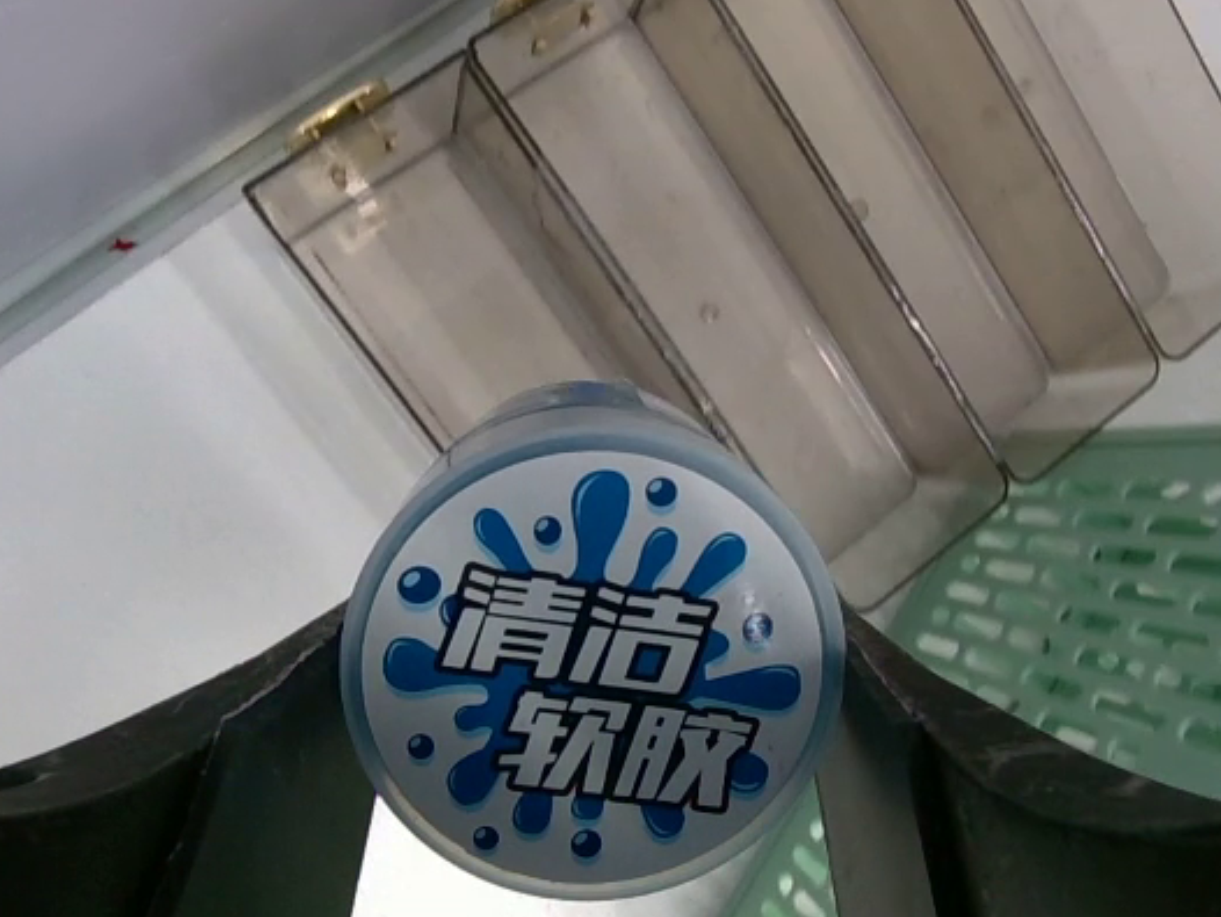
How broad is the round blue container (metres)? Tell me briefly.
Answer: Maybe 0.063m.
